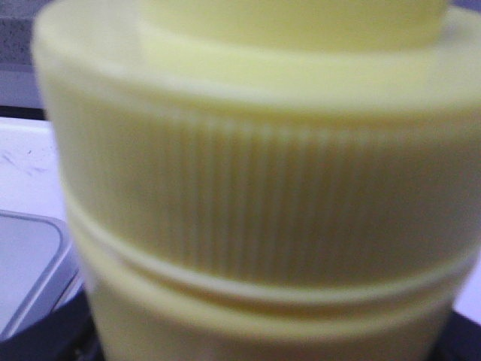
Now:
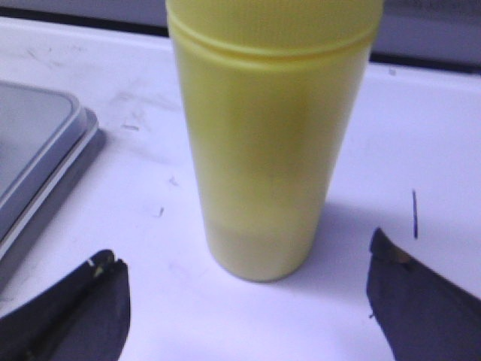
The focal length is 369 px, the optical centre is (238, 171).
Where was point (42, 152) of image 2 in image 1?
[18, 314]
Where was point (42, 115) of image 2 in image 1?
[20, 253]
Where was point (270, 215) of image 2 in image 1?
out of view
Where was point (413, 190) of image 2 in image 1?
out of view
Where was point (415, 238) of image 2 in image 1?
out of view
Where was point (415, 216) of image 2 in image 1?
out of view
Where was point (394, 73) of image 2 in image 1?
hidden
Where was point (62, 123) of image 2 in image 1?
[48, 265]
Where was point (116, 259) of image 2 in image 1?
on the gripper
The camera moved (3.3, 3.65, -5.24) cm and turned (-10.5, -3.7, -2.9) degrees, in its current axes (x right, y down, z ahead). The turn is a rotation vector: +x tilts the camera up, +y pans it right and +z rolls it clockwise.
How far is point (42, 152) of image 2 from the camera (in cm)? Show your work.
In image 1: (18, 314)
Lens distortion: small
Corrected for the turn = (18, 314) rotated by (10.5, 3.7, 2.9) degrees = (54, 228)
Parallax in y = 228 - 152 = 76 px
Pixels from centre = 228 - 171 = 57 px
Depth = (focal length · move down - pixels from centre · move ahead) / parallax = (369 · 3.65 - 57 · (-5.24)) / 76 = (1346.85 - (-298.68)) / 76 = 1645.53 / 76 = 21.7 cm
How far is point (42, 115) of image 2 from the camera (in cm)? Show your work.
In image 1: (20, 253)
Lens distortion: small
Corrected for the turn = (20, 253) rotated by (10.5, 3.7, 2.9) degrees = (53, 173)
Parallax in y = 173 - 115 = 58 px
Pixels from centre = 173 - 171 = 2 px
Depth = (focal length · move down - pixels from centre · move ahead) / parallax = (369 · 3.65 - 2 · (-5.24)) / 58 = (1346.85 - (-10.48)) / 58 = 1357.33 / 58 = 23.4 cm
